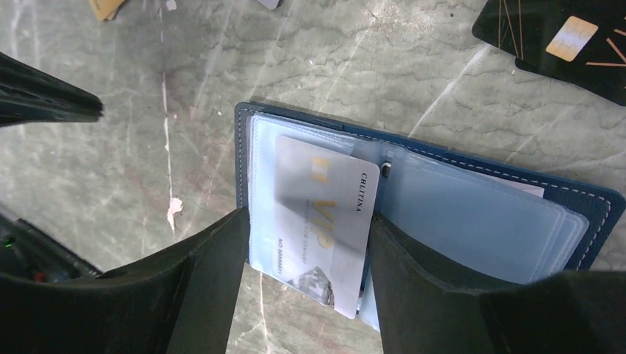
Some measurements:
Depth check: is the spot at column 381, row 198 in front of the spot at column 17, row 244 from the camera's point of view? True or false?

True

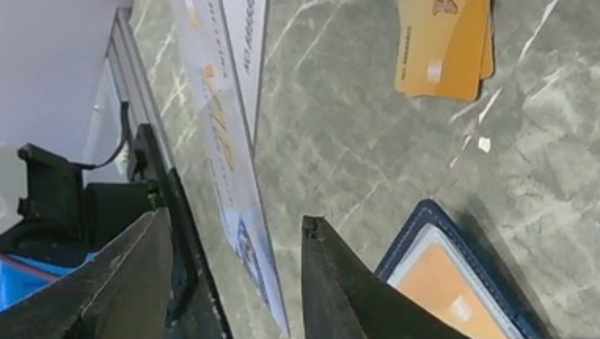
Depth check: is the spot at column 369, row 338 in front of the spot at column 66, row 209 from the camera's point of view? True or false?

True

